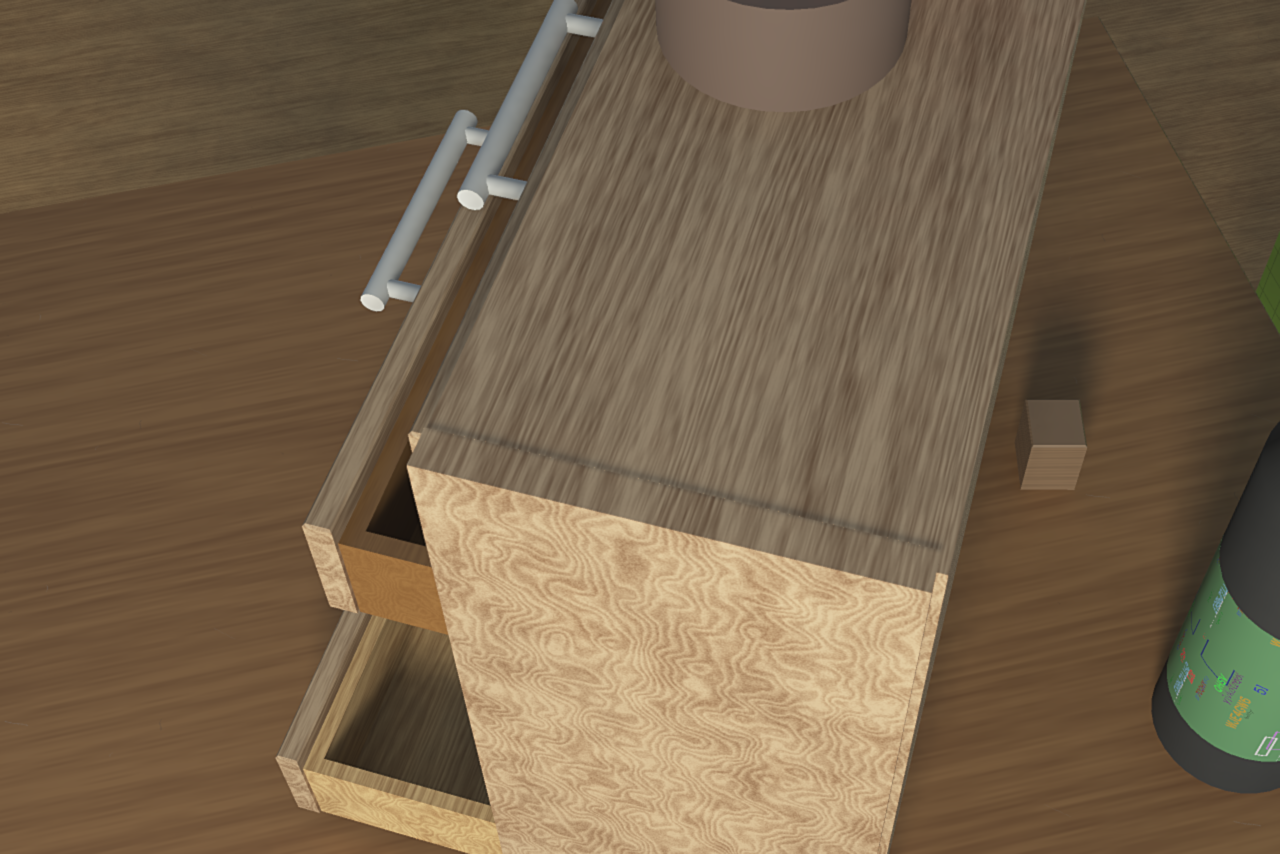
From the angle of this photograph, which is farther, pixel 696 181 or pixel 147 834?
pixel 147 834

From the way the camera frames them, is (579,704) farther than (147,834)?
No

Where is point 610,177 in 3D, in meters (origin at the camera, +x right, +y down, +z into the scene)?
(-0.011, -0.089, 0.617)

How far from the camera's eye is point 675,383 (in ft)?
1.84

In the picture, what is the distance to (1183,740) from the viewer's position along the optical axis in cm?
91.0

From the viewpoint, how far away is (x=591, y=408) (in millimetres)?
558

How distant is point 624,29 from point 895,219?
13.8 centimetres

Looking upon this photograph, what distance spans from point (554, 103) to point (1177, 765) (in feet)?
1.58

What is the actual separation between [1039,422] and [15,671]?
0.60 m

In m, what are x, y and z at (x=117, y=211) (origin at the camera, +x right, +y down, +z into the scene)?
(-0.358, -0.148, 1.189)

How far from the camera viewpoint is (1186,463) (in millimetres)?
1040

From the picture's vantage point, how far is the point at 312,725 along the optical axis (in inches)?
34.25

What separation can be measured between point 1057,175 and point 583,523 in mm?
735

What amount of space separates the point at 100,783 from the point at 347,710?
15.9 cm

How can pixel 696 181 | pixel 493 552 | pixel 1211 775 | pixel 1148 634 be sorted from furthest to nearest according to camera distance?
pixel 1148 634, pixel 1211 775, pixel 696 181, pixel 493 552

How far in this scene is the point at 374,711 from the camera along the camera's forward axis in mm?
933

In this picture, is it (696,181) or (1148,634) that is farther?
(1148,634)

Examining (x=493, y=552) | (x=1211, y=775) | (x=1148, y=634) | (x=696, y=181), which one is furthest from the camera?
(x=1148, y=634)

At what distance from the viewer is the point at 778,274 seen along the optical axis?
1.930 feet

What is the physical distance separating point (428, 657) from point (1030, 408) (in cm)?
37.5

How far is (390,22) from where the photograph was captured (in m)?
2.41

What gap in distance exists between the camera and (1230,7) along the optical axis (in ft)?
7.79

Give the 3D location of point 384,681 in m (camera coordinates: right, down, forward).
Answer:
(-0.138, 0.138, 0.938)
